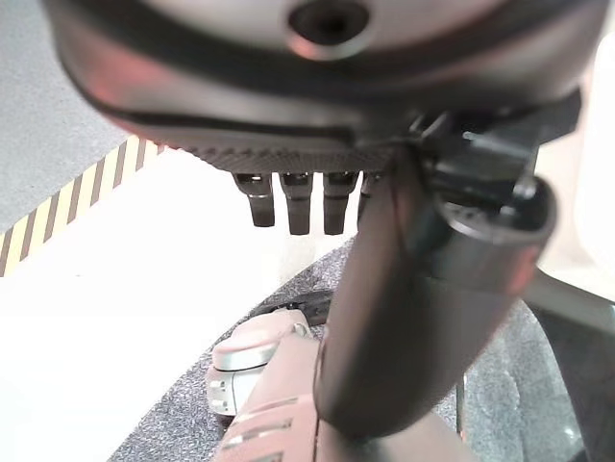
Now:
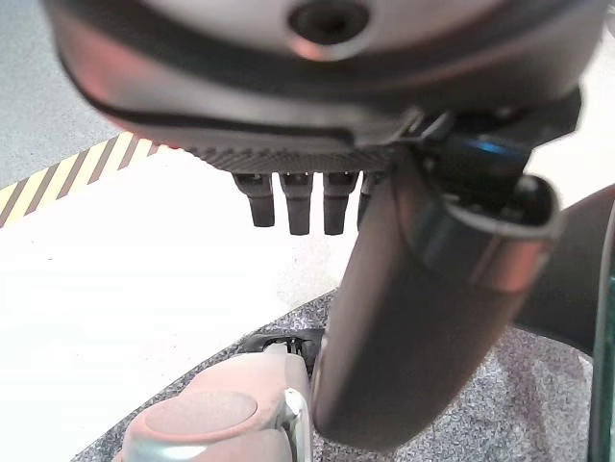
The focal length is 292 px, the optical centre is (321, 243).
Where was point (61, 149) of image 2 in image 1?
[82, 159]
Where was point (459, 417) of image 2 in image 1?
hidden
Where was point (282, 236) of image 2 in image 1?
hidden
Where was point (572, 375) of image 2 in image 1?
hidden
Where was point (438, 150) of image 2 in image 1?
on the gripper
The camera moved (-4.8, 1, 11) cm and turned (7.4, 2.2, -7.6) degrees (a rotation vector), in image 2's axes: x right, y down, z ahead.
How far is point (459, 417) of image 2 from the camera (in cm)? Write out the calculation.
Same point in image 1: hidden, so can't triangulate
Depth by eye ≈ 46.0 cm
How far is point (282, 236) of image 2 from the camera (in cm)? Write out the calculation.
Same point in image 1: hidden, so can't triangulate
Depth by eye ≈ 55.2 cm
